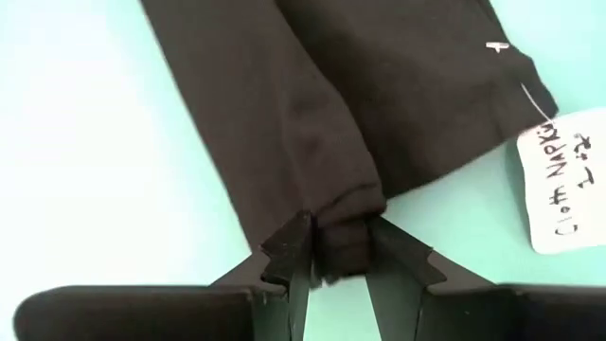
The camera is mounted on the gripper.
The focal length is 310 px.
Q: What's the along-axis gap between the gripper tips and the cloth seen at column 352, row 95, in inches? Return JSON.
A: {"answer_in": 2.0}
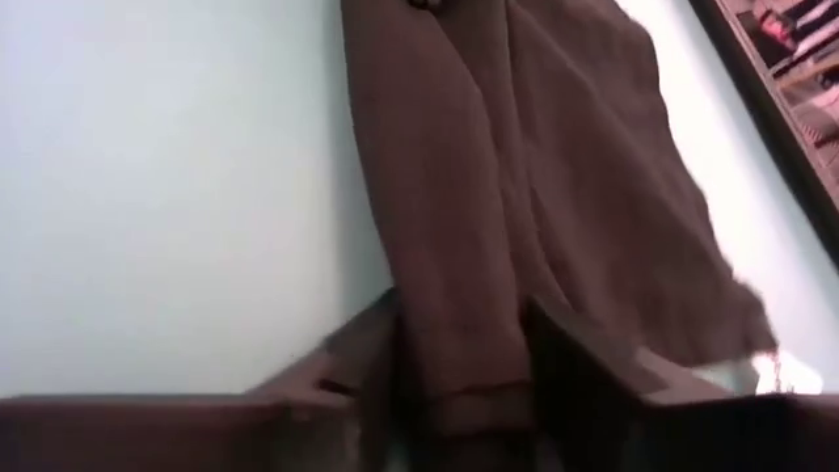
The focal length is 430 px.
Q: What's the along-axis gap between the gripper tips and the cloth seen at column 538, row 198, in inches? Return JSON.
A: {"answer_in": 1.2}
